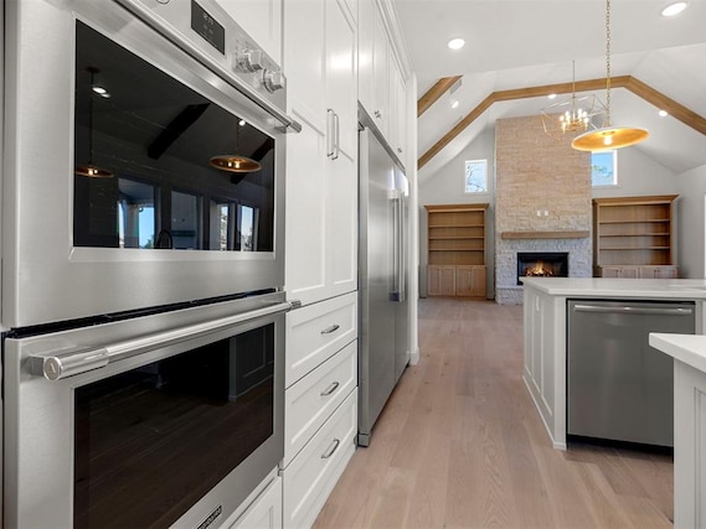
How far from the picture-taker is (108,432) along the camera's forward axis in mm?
605

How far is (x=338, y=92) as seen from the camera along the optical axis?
161cm

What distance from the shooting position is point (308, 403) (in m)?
1.36

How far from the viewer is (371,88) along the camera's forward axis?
2.23 meters

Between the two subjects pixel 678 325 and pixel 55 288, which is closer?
pixel 55 288

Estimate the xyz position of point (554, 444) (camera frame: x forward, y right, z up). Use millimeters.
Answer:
(2049, 1123, -1004)

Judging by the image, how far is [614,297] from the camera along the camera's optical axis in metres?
1.92

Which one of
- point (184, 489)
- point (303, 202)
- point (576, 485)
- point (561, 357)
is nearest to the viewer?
point (184, 489)

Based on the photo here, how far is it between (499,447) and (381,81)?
7.82ft

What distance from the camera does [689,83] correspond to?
570cm

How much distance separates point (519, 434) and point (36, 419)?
2.35 m

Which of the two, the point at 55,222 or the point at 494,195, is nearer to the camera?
the point at 55,222

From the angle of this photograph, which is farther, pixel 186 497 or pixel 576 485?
pixel 576 485

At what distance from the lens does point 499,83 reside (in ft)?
22.5

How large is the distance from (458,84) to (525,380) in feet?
14.7

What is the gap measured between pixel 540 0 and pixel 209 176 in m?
2.92

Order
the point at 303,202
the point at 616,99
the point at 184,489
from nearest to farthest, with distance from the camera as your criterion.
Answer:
the point at 184,489 < the point at 303,202 < the point at 616,99

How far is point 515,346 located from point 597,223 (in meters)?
6.09

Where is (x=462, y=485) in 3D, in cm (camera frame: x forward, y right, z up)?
(171, 50, -102)

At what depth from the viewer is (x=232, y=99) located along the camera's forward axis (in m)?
0.87

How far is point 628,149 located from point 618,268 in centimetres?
293

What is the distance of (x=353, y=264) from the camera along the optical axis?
6.04 ft

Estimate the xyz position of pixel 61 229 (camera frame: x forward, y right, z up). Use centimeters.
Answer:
(53, -40, 5)
